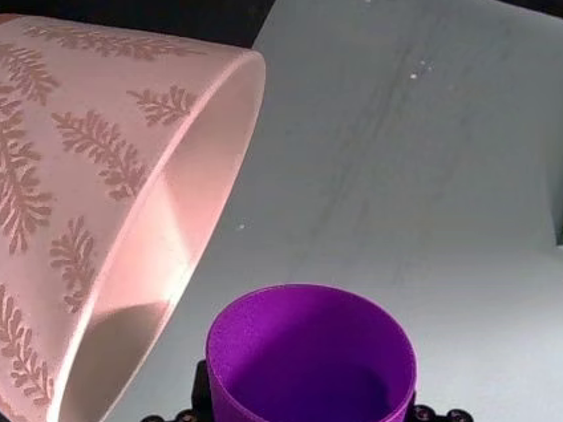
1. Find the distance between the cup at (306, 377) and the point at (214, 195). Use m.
0.096 meters
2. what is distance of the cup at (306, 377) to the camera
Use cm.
Its depth is about 16.4 centimeters.
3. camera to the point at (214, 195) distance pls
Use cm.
I'd say 23.0 centimeters.
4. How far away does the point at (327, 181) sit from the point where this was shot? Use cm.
Close to 78.3 centimeters.
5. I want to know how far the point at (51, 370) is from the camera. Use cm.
Looks like 10.9 centimeters.
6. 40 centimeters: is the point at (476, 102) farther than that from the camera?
Yep.
